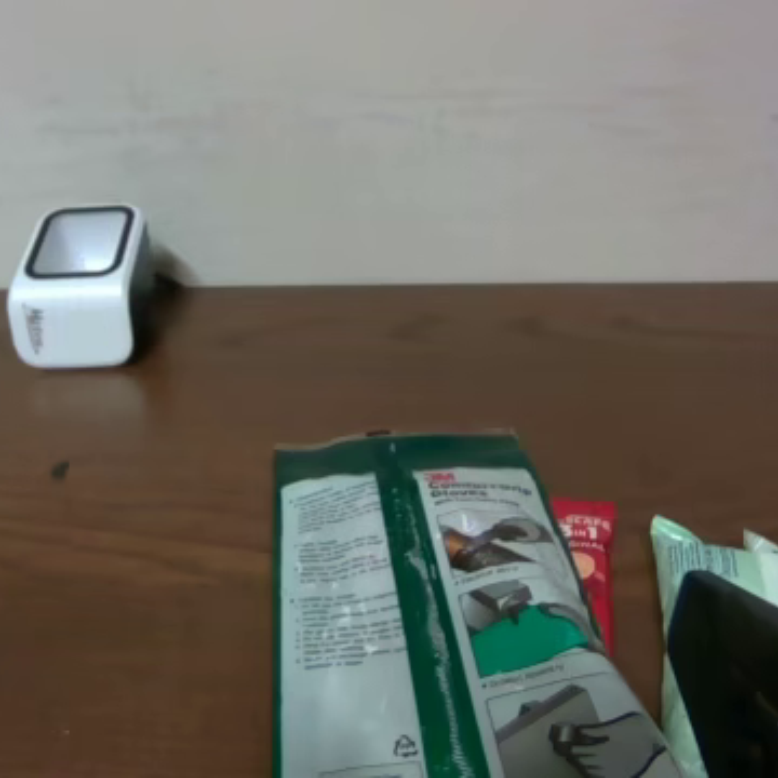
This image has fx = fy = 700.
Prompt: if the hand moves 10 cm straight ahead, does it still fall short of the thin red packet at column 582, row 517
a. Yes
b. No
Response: a.

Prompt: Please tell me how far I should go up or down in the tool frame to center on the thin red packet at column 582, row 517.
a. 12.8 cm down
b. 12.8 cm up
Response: a.

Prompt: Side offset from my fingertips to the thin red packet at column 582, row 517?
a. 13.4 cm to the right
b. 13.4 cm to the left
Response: a.

